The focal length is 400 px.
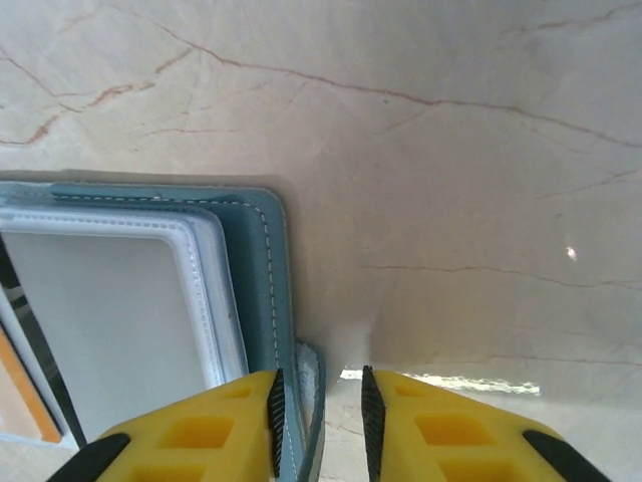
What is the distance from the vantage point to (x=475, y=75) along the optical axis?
0.06 m

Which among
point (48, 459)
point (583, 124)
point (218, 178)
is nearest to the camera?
point (583, 124)

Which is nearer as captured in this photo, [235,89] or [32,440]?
[235,89]

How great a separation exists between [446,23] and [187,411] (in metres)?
0.08

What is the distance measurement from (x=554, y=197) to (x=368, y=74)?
1.54 inches

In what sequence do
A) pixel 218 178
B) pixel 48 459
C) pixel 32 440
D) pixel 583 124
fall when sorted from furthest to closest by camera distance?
pixel 48 459, pixel 32 440, pixel 218 178, pixel 583 124

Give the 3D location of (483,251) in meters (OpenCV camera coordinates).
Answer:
(0.033, 0.002, 0.077)

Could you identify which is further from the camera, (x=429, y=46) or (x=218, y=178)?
(x=218, y=178)

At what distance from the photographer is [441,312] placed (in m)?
0.09

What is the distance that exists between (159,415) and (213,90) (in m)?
0.06

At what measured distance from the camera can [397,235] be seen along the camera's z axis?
0.263 ft

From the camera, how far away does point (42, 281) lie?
10.0 centimetres

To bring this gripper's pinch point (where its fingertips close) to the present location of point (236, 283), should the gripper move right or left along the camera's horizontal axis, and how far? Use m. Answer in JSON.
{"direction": "left", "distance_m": 0.020}

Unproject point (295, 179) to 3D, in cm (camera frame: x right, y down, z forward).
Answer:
(-0.4, -1.3, 8.0)

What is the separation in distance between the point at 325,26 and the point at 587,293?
2.74 inches

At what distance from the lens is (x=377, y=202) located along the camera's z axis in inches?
3.07

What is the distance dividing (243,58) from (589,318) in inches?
3.30

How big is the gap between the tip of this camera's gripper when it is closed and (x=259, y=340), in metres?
0.02

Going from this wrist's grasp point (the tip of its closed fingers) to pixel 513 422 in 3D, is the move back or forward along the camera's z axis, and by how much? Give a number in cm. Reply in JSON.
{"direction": "back", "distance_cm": 2.8}

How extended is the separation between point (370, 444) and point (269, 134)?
67mm

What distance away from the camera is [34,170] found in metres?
0.10

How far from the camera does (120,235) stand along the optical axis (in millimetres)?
89

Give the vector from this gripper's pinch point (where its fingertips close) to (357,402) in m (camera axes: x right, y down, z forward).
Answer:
(0.010, 0.008, 0.013)

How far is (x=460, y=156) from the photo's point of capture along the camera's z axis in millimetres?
70

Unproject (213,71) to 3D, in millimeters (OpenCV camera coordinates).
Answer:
(-20, -32, 74)

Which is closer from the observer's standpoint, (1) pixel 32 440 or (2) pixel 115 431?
(2) pixel 115 431

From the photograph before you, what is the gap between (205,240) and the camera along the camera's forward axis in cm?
8.4
